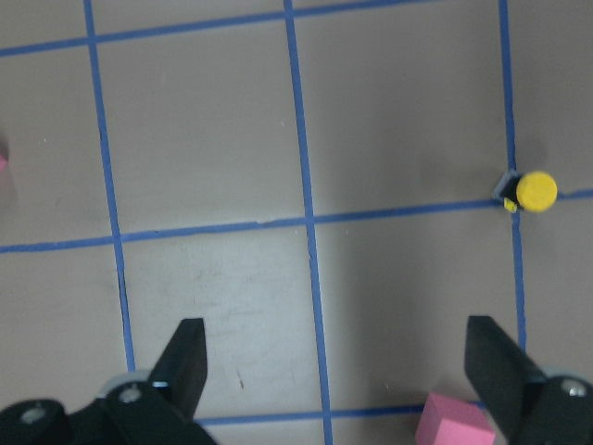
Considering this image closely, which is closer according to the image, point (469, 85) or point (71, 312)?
point (469, 85)

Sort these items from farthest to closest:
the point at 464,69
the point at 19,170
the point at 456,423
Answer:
the point at 19,170 → the point at 464,69 → the point at 456,423

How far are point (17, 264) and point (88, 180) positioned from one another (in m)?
0.142

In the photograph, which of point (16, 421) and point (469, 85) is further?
point (469, 85)

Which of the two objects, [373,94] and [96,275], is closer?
[373,94]

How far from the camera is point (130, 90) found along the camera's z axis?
1.697ft

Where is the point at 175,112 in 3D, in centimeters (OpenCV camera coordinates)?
(-15.3, -12.9, 51.6)

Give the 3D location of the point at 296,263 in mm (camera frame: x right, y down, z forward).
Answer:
(-9, 52, 522)

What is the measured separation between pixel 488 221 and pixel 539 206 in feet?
0.260

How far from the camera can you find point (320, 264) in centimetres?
52.1

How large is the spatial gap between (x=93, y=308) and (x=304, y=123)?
0.346 m

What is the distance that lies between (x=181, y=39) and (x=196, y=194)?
183 mm

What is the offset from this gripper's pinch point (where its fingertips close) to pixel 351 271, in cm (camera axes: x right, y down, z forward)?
(4.5, 2.1, 36.0)

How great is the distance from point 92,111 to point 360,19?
336mm

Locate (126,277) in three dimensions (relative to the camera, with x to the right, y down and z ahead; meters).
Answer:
(-0.219, 0.070, 0.534)

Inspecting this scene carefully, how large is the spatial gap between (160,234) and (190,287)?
0.075 m

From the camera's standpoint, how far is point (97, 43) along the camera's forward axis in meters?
0.515

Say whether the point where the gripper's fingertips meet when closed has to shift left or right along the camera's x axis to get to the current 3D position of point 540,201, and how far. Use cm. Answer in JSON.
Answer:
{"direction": "right", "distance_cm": 22.3}

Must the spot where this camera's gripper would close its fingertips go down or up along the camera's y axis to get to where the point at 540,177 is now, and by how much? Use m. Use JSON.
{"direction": "up", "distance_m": 0.081}

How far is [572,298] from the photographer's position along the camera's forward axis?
0.508m

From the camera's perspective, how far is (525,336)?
0.513 m

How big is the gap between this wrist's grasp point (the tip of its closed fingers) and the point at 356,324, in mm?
378

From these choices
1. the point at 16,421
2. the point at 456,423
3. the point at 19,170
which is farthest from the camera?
the point at 19,170

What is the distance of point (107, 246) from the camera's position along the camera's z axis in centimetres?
53.3

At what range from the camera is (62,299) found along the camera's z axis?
540 millimetres

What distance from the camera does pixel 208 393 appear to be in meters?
0.539

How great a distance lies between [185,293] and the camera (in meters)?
0.532
